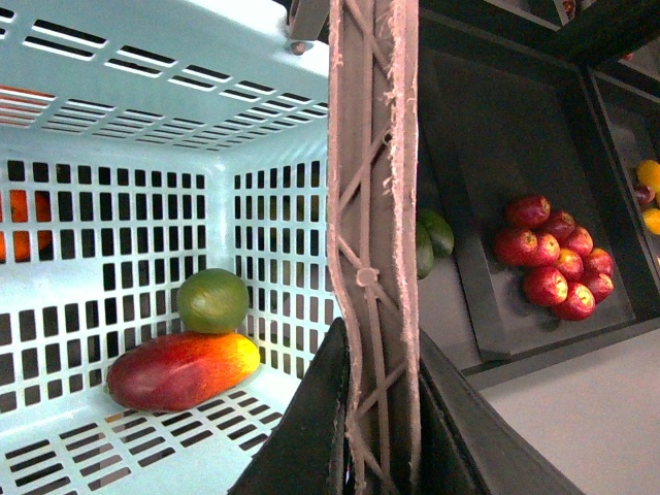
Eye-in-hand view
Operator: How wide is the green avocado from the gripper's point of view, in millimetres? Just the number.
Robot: 58
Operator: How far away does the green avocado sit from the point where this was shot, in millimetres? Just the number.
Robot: 329
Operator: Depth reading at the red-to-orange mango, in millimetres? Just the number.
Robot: 309
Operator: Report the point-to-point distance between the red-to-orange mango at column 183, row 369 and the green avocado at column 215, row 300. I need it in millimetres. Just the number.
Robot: 57
